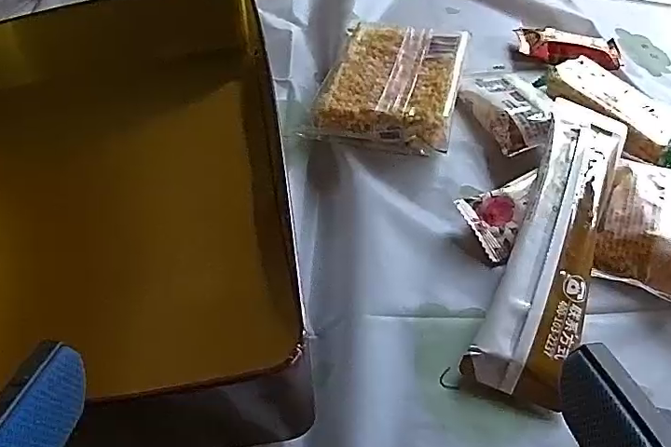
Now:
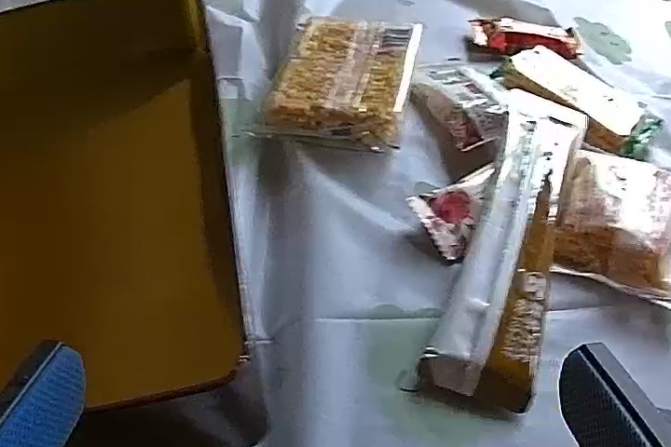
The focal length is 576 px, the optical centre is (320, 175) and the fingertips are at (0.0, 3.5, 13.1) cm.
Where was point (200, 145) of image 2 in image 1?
[251, 145]
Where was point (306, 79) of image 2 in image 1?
[355, 83]
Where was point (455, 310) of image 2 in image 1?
[498, 311]
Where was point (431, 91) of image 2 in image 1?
[477, 98]
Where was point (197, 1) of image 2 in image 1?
[249, 3]
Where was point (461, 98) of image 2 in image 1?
[506, 105]
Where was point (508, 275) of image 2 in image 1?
[549, 277]
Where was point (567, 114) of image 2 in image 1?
[608, 123]
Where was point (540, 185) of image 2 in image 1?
[581, 192]
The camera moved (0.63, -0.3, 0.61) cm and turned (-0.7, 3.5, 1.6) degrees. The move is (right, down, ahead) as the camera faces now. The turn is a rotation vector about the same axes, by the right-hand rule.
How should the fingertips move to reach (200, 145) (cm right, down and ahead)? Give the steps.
Match in image 1: (251, 145)
Lens distortion: too large to triangulate
Depth by eye ≈ 29.3 cm
Right of the camera = (x - centre x) * depth / focal length = (200 - 320) * 29.3 / 576 = -6.1 cm
Down from the camera = (y - centre y) * depth / focal length = (145 - 175) * 29.3 / 576 = -1.5 cm
From the fingertips = (right, down, depth) - fingertips = (-6.1, -1.5, 29.3) - (0.0, 3.5, 13.1) = (-6.1, -5.0, 16.2) cm
Between the fingers? no
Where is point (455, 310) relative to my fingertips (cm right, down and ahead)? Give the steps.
Match in image 1: (498, 311)
Lens distortion: too large to triangulate
Depth by eye ≈ 20.7 cm
Right of the camera ≈ 5.1 cm
Down from the camera ≈ 5.1 cm
From the fingertips = (right, down, depth) - fingertips = (5.1, 5.1, 20.7) - (0.0, 3.5, 13.1) = (5.1, 1.6, 7.6) cm
Between the fingers? no
